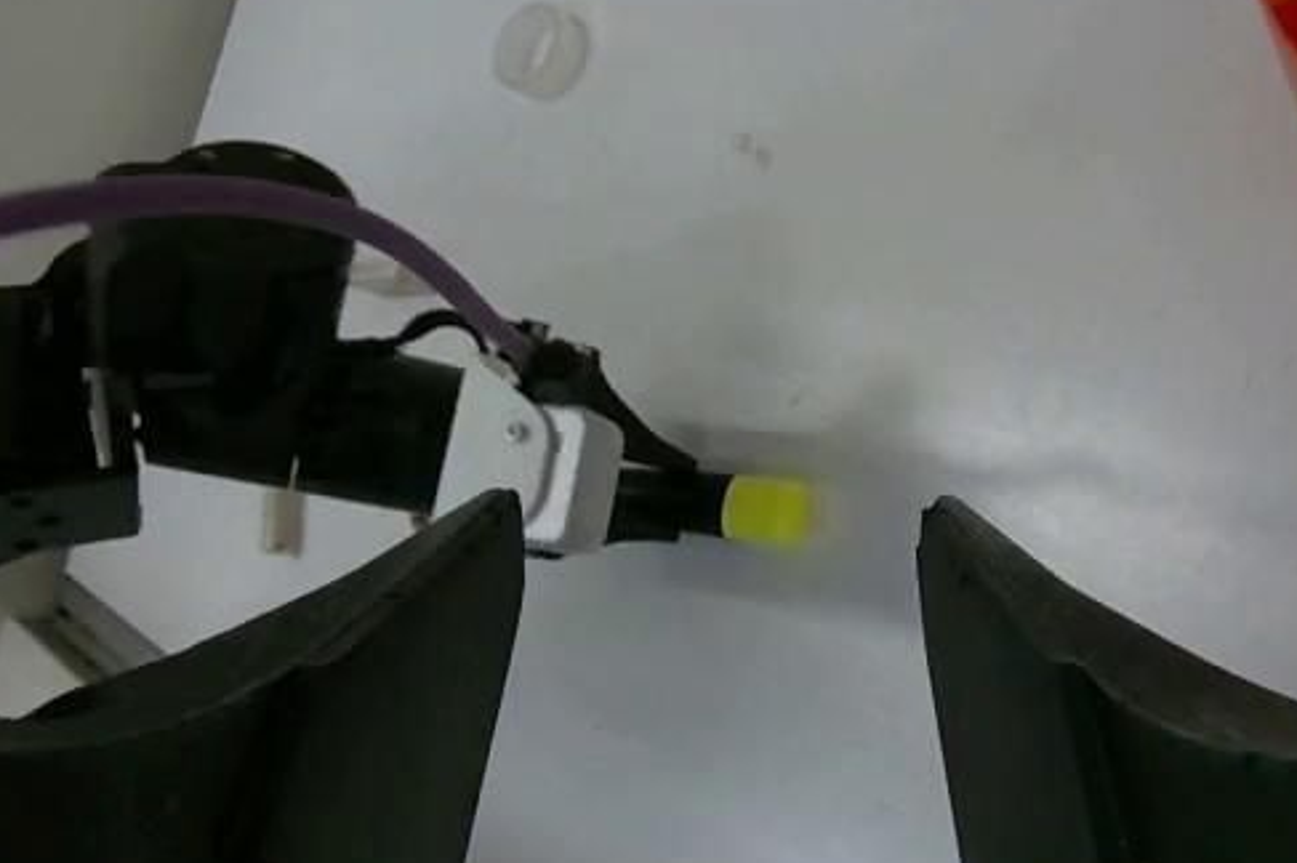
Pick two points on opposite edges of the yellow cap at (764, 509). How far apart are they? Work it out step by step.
Physical span ~ 3.6 cm
Endpoints: (722, 506), (810, 514)
Apparent span = sqrt((810 - 722)**2 + (514 - 506)**2) = 88 px
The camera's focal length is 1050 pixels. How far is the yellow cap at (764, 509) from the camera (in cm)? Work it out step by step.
Distance = focal length * physical span / apparent span = 1050 * 3.6 / 88 = 43.0 cm
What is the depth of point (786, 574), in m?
0.44
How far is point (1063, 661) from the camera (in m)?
0.09
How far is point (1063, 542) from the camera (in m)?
0.38
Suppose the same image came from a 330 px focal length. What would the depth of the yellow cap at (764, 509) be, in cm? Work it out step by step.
Distance = focal length * physical span / apparent span = 330 * 3.6 / 88 = 13.5 cm
